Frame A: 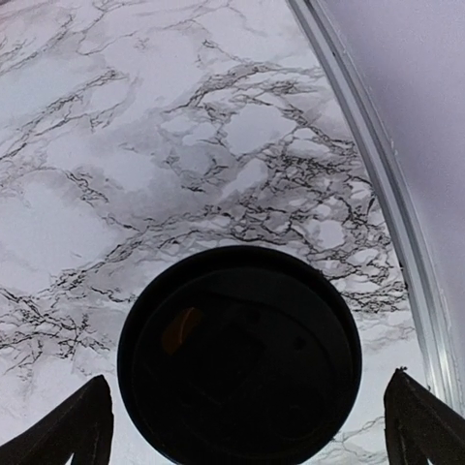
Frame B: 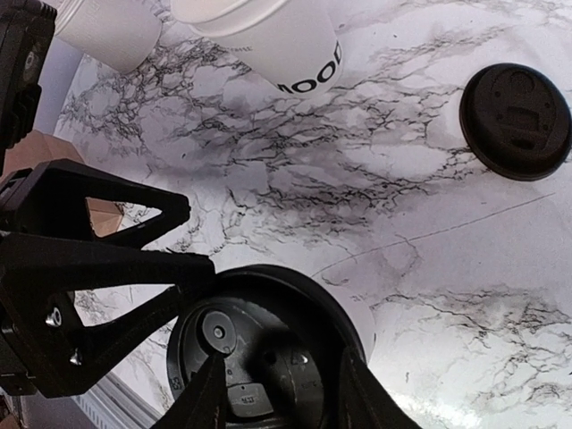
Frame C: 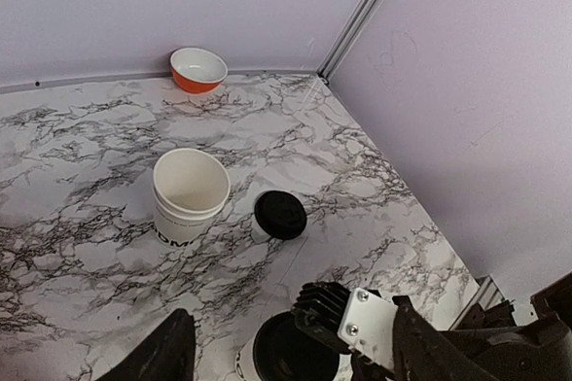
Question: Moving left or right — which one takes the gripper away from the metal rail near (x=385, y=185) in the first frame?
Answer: left

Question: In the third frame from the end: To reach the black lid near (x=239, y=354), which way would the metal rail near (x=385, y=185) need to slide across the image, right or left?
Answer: left

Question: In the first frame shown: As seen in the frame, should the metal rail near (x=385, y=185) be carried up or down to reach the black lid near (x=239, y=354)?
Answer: down

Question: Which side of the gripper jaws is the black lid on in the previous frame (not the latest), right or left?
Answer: right

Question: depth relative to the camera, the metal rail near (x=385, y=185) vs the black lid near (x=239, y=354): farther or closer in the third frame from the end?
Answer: farther

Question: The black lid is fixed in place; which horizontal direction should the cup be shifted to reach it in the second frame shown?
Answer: right

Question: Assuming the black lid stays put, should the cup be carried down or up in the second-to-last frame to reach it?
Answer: down

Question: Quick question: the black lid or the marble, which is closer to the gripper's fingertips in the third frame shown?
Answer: the marble

